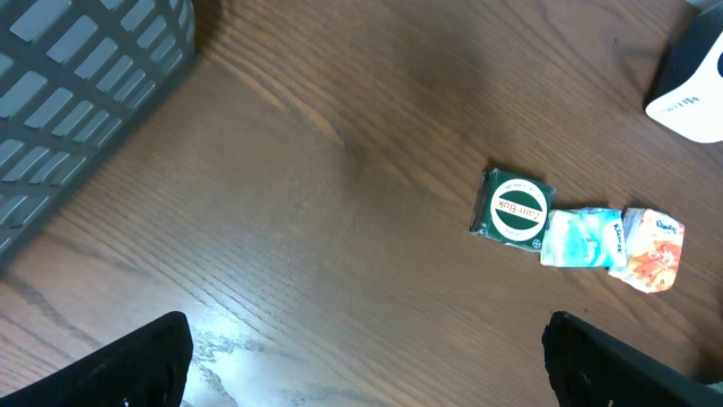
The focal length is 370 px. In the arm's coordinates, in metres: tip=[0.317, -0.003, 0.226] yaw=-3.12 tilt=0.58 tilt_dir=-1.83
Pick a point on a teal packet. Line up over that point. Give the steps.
Teal packet: at (583, 243)
Spot straight below the gripper: (316, 268)
Error right in the image ≈ 0.239 m
Error up in the image ≈ 0.023 m
Image right, in the arm's axes = (cos(yaw), sin(yaw)) = (cos(-3.12), sin(-3.12)) = (-1.000, -0.022)
Image up, in the arm's axes = (-sin(yaw), cos(yaw)) = (0.022, -1.000)
Move = error right · image right + error up · image up = 0.239 · (-1.000, -0.022) + 0.023 · (0.022, -1.000) = (-0.238, -0.028) m
Target = tip + move = (0.317, -0.003) + (-0.238, -0.028) = (0.079, -0.031) m
Length of the move = √((-0.238)² + (-0.028)²) = 0.240 m
Lined up before the move (within 0.02 m)? 0.240 ≥ 0.02, so no
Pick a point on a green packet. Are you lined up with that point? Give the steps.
Green packet: at (513, 204)
Spot straight below the gripper: (316, 268)
Error right in the image ≈ 0.172 m
Error up in the image ≈ 0.058 m
Image right, in the arm's axes = (cos(yaw), sin(yaw)) = (cos(-3.12), sin(-3.12)) = (-1.000, -0.022)
Image up, in the arm's axes = (-sin(yaw), cos(yaw)) = (0.022, -1.000)
Move = error right · image right + error up · image up = 0.172 · (-1.000, -0.022) + 0.058 · (0.022, -1.000) = (-0.171, -0.062) m
Target = tip + move = (0.317, -0.003) + (-0.171, -0.062) = (0.146, -0.065) m
Length of the move = √((-0.171)² + (-0.062)²) = 0.182 m
Lined up (within 0.02 m)? 0.182 ≥ 0.02, so no
